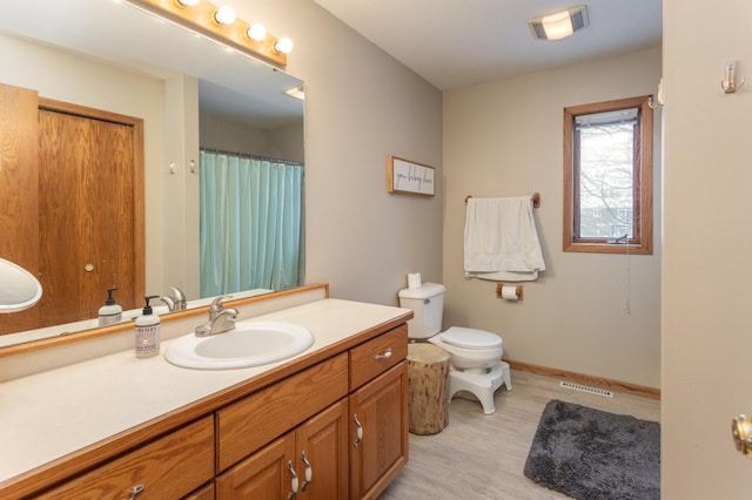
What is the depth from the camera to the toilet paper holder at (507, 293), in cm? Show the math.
Edges: (495, 291), (523, 293)
True size parallel to the image plane ≈ 22.1 cm
Apparent size = √((523 - 495)² + (293 - 291)²) = 28 px
Focal length ≈ 380 px
Distance = focal length · true size / apparent size = 380 · 22.1 / 28 = 299.9 cm
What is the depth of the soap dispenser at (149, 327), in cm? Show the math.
Edges: (147, 295), (147, 358)
True size parallel to the image plane ≈ 18.6 cm
Apparent size = 358 - 295 = 63 px
Distance = focal length · true size / apparent size = 380 · 18.6 / 63 = 112.2 cm
